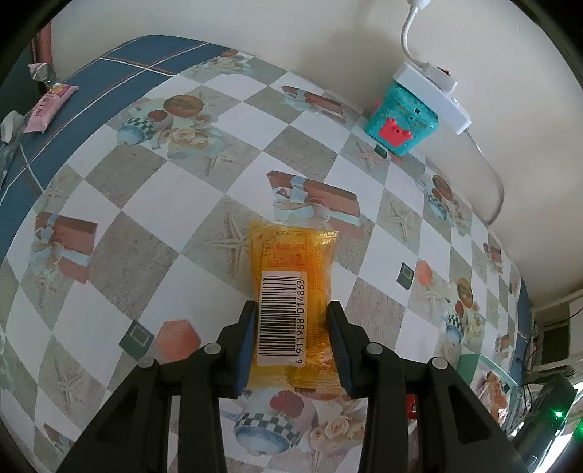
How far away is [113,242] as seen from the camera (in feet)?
0.432

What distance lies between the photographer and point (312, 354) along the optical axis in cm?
10.3

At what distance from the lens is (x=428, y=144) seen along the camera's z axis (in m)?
0.293

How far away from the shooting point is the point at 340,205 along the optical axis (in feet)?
0.682

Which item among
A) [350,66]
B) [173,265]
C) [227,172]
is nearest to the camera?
[173,265]

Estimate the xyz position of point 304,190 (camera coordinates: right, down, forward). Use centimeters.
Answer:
(1.3, -5.5, 20.1)

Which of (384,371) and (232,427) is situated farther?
(232,427)

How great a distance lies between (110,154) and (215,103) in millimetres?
129

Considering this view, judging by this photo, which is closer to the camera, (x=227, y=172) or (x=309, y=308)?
(x=309, y=308)

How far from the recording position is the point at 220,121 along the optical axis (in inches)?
7.83

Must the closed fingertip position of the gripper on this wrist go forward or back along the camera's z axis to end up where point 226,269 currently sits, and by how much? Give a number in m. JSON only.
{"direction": "forward", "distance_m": 0.025}

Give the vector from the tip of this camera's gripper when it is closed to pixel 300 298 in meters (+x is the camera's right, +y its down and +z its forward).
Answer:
(0.005, -0.010, -0.019)

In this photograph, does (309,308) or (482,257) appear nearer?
(309,308)

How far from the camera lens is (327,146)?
23.3 cm

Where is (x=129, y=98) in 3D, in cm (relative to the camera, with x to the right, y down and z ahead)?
(-20.0, -18.8, 17.4)

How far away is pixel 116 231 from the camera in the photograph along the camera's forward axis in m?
0.135

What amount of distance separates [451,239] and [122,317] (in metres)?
0.379

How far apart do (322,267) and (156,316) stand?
115mm

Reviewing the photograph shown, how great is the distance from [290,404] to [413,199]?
0.874 ft

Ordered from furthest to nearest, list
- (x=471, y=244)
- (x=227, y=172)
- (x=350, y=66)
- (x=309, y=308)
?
(x=471, y=244), (x=350, y=66), (x=227, y=172), (x=309, y=308)

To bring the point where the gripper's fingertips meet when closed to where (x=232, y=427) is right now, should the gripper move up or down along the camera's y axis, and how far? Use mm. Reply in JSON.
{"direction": "down", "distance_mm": 90}

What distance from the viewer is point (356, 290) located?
0.184m

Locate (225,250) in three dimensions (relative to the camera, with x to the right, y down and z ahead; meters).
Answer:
(-0.048, 0.000, 0.160)

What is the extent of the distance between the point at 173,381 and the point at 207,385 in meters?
0.016

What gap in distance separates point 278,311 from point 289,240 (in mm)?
42

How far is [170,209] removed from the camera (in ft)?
0.510

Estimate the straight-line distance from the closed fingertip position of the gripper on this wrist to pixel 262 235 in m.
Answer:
0.047
